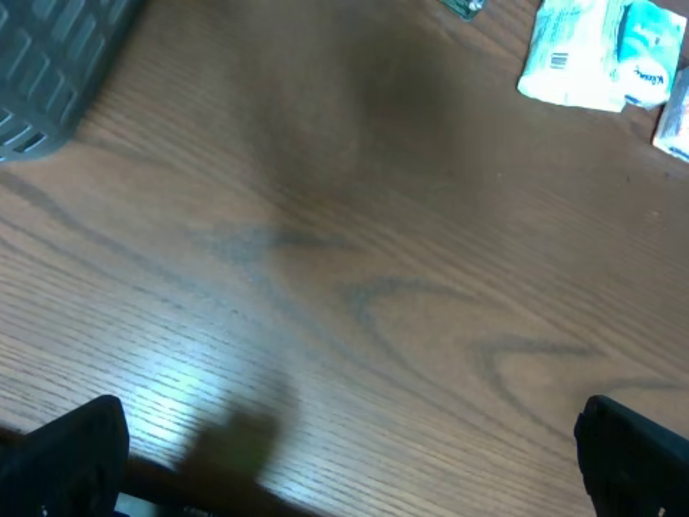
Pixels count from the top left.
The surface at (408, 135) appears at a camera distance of 35.4 cm.
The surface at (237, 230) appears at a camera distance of 32.5 cm.
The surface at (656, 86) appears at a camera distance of 36.4 cm.
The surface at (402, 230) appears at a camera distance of 35.0 cm.
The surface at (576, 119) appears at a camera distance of 38.5 cm.
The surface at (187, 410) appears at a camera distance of 31.3 cm.
